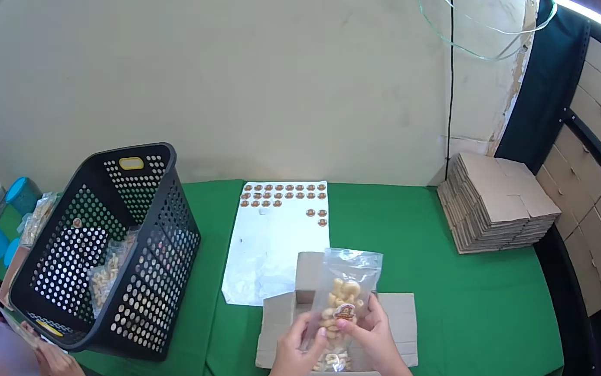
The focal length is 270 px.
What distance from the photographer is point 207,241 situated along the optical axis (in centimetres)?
83.0

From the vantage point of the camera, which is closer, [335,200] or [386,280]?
[386,280]

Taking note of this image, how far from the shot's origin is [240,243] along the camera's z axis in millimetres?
839

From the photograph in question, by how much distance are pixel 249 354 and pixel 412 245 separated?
0.612 m

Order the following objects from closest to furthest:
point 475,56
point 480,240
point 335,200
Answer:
point 475,56 < point 480,240 < point 335,200

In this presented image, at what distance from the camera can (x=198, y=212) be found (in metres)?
0.929

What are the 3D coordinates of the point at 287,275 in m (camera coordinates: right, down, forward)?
(-0.039, 0.256, 0.753)

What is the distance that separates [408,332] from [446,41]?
0.764 metres

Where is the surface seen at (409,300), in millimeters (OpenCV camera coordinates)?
(277, 276, 586)

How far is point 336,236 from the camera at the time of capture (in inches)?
33.29

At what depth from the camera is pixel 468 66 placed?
613 millimetres

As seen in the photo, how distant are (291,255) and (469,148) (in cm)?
75.5

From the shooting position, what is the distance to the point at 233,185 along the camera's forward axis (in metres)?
1.029

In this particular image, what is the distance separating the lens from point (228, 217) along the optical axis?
35.79 inches

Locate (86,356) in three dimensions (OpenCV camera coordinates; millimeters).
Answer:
(-538, 414, 398)

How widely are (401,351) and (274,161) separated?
74.0 cm

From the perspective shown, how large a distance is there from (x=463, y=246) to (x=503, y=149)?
43.5 cm

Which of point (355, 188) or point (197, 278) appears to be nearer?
point (197, 278)

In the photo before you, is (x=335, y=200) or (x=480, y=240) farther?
(x=335, y=200)

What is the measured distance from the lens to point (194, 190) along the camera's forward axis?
3.357ft

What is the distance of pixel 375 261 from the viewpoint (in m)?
0.370

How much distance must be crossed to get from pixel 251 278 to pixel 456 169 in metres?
0.816

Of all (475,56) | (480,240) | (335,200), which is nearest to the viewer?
(475,56)
